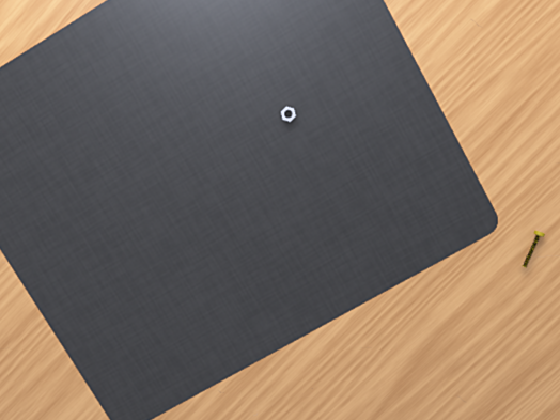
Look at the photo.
How far from the bolt at column 532, row 247 is the nut at column 284, row 110?
a) 40.2cm
b) 21.3cm
b
how far between pixel column 157, row 100 and pixel column 140, row 257
a) 11.9cm
b) 7.0cm
a
At what distance from the camera does the nut at column 284, row 110 appear?
a) 11.9cm
b) 39.0cm
c) 21.5cm
b
How far is the bolt at column 532, row 247 from where the picture was taken?
a) 40.1cm
b) 24.8cm
a
Please tell me the depth of pixel column 457, row 400 as seen from the camera.
a) 22.3cm
b) 41.8cm
c) 146.6cm
d) 78.2cm
b
